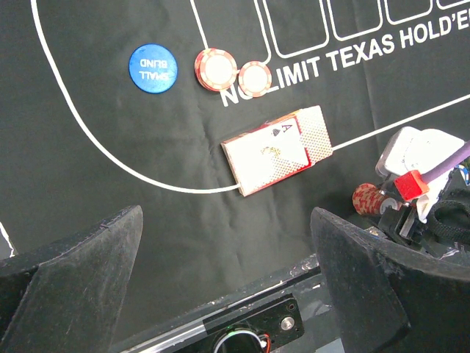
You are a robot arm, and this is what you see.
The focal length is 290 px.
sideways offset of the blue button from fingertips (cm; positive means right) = -8
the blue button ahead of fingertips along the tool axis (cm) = 20
